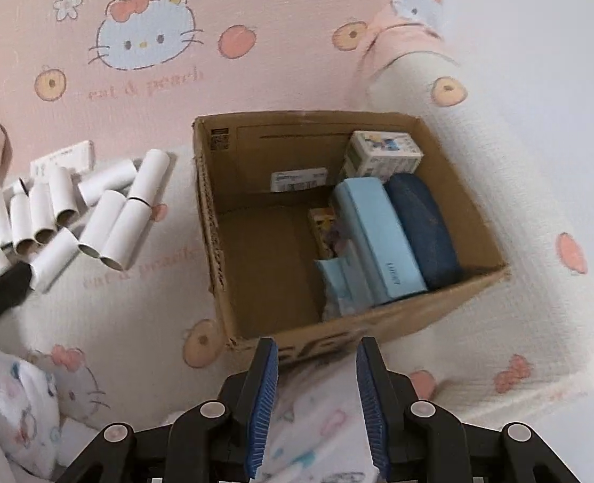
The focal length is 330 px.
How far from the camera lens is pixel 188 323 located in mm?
398

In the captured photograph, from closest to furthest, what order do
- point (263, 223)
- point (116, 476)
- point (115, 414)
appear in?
point (116, 476)
point (115, 414)
point (263, 223)

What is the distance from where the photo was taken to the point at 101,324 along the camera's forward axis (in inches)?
15.23

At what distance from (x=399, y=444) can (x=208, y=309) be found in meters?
0.369

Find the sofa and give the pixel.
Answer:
(287, 34)

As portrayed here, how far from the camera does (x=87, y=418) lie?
0.319m

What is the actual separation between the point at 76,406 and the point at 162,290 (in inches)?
8.33

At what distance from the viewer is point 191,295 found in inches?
16.37

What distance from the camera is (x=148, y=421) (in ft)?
1.089

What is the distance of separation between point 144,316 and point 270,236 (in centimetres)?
20.6

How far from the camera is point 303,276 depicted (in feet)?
1.413

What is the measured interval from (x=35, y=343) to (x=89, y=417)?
14.9 cm

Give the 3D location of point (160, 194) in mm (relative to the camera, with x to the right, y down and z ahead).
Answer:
(-219, -77, 492)

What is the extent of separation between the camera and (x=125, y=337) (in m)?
0.382

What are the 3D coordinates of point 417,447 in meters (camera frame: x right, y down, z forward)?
(0.030, 0.052, 0.067)

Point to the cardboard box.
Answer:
[228, 243]

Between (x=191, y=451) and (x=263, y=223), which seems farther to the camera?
(x=263, y=223)

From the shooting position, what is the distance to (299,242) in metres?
0.453

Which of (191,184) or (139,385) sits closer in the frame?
(139,385)
